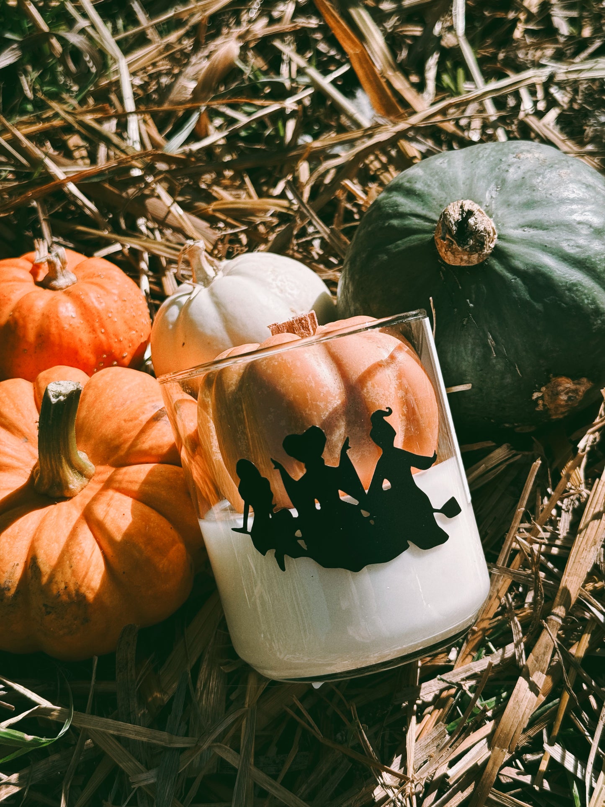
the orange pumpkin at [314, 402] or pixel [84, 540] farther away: pixel [84, 540]
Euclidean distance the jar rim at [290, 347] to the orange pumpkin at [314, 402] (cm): 1.8
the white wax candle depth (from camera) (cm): 30.7
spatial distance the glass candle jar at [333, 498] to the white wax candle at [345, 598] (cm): 3.2
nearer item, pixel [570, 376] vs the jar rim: jar rim
